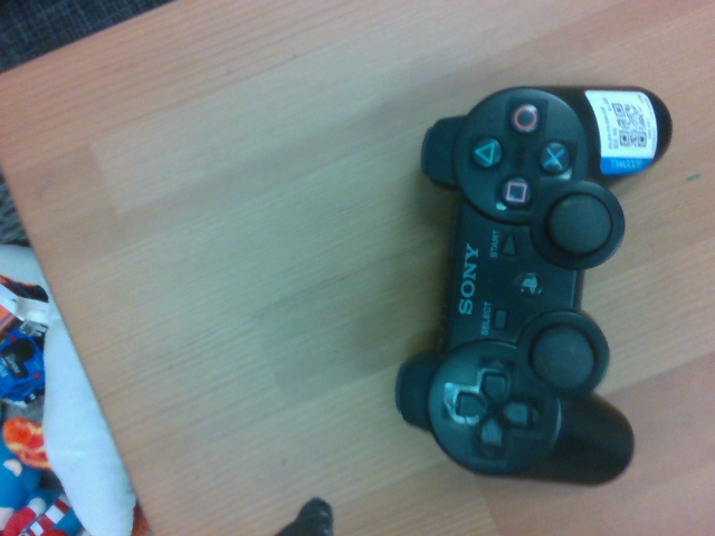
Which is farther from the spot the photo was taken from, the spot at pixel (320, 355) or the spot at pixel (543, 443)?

The more distant is the spot at pixel (320, 355).

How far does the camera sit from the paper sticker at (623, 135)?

Approximately 21.9 cm.

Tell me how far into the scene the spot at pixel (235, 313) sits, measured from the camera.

Close to 25.4 cm.

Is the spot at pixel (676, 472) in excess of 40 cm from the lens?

No

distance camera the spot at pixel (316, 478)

Roughly 25.6 cm from the viewpoint.

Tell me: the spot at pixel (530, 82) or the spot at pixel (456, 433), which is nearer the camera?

The spot at pixel (456, 433), it seems.

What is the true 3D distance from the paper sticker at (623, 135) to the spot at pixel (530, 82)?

About 4.7 cm, straight-line.

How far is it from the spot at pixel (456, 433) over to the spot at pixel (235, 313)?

About 9.5 cm apart.

